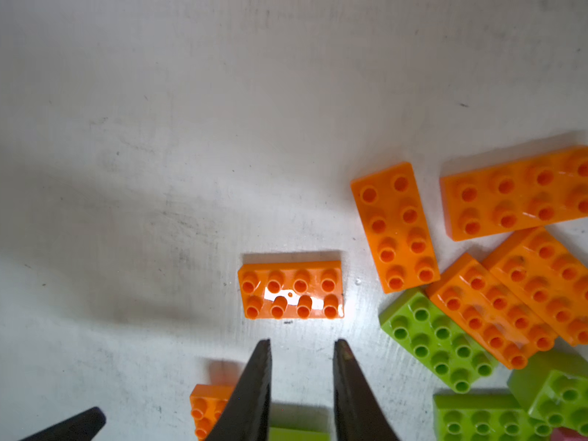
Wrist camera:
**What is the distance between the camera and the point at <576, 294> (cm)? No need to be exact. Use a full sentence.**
Looking through the camera, the point at <576, 294> is about 12 cm away.

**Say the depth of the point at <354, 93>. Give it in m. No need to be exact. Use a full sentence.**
The range from the camera to the point at <354, 93> is 0.13 m.

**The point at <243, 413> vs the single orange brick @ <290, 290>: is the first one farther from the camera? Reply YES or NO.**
NO

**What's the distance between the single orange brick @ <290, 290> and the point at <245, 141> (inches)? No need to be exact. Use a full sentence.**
The segment joining the single orange brick @ <290, 290> and the point at <245, 141> has a length of 3 in.

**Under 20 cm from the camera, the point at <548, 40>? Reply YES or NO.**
YES

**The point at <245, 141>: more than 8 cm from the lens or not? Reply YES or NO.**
YES

